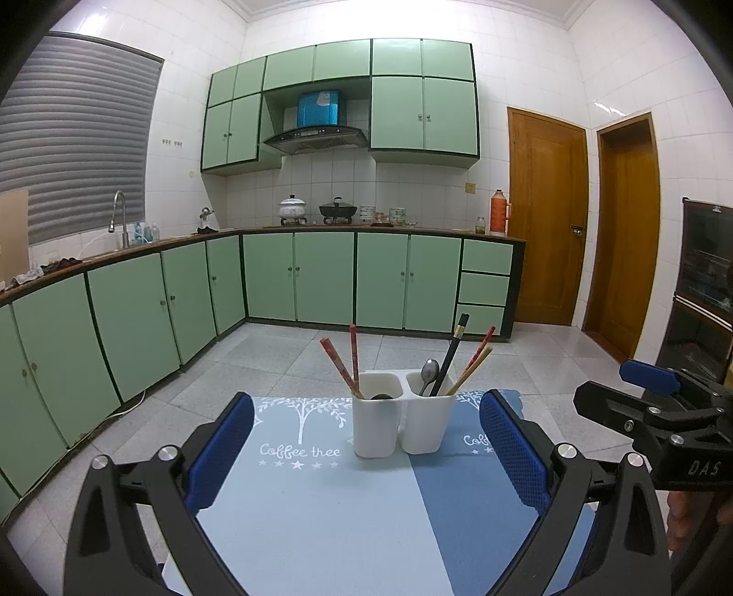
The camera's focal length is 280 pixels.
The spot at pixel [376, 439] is 0.044 meters above the table.
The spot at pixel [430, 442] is 0.026 meters above the table.
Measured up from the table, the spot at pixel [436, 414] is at 0.090 meters.
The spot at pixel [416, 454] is 0.000 meters above the table.
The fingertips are 0.271 meters off the table.
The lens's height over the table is 0.348 meters.
